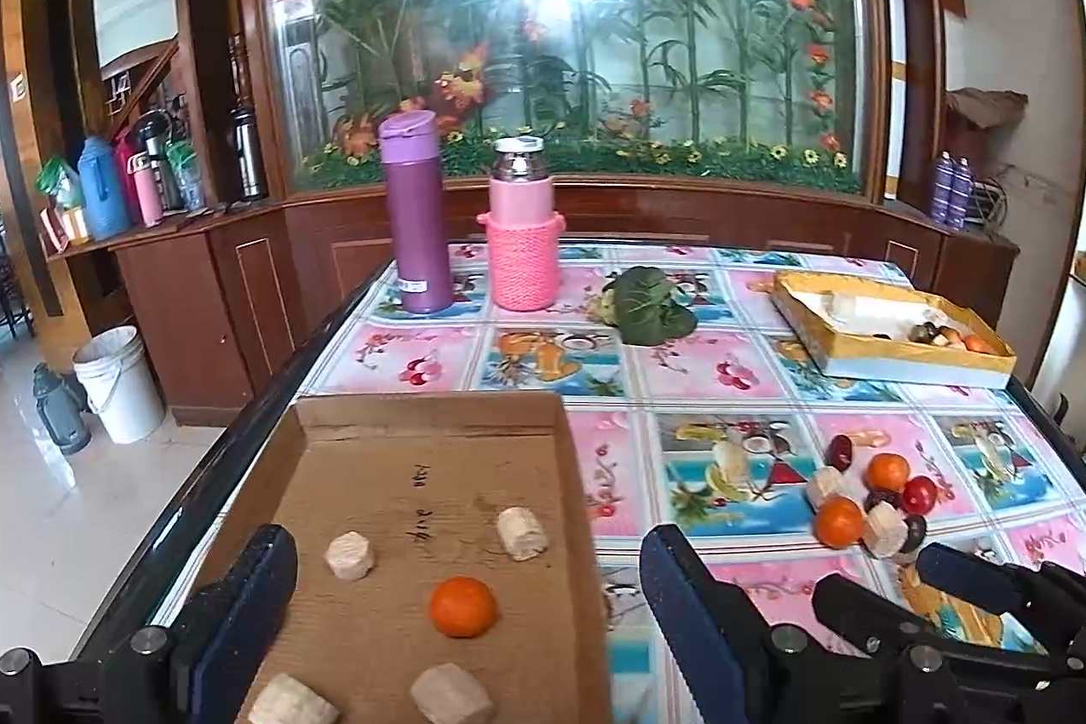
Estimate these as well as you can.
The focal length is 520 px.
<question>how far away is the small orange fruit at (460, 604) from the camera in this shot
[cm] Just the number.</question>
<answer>24.0</answer>
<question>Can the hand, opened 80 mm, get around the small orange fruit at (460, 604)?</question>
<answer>yes</answer>
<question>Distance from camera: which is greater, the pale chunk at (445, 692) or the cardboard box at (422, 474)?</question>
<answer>cardboard box</answer>
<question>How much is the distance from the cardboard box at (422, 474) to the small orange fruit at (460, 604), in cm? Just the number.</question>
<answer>13.0</answer>
